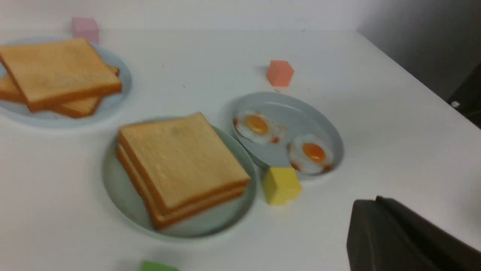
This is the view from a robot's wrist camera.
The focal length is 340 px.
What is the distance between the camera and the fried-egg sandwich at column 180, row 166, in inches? 14.8 in.
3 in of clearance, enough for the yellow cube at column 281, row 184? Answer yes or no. Yes.
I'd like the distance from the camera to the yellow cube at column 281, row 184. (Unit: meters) 0.417 m.
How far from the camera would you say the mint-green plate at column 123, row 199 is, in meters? 0.368 m.
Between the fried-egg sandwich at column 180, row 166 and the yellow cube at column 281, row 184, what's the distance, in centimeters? 12.7 cm.
